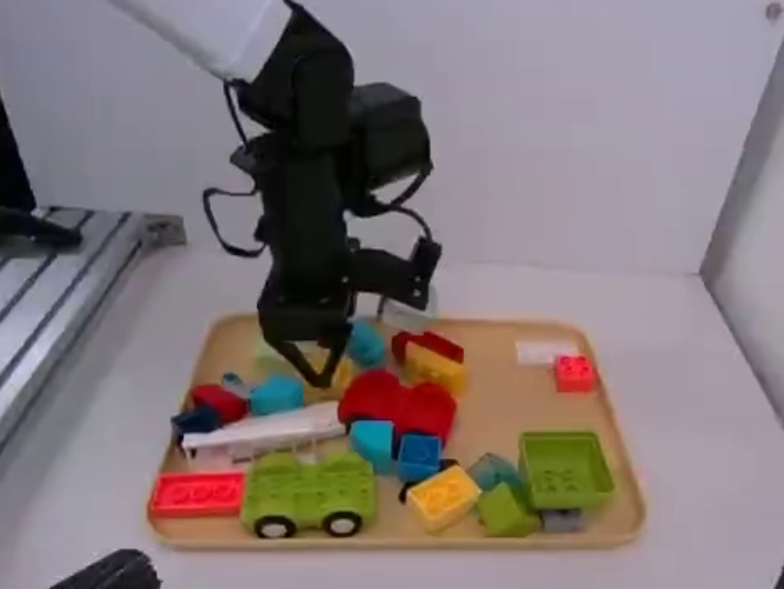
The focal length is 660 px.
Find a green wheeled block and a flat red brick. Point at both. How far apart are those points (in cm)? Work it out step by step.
Green wheeled block: at (311, 491), depth ~ 48.4 cm
Flat red brick: at (199, 494), depth ~ 48.9 cm
Gap across the image ~ 8.6 cm
Depth gap = 48.9 - 48.4 = 0.5 cm
Distance = sqrt(gap across the image**2 + depth gap**2) = sqrt(8.6**2 + 0.5**2) = 8.6 cm
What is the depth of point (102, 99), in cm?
66.5
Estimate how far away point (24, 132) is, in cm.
68.3
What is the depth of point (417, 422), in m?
0.541
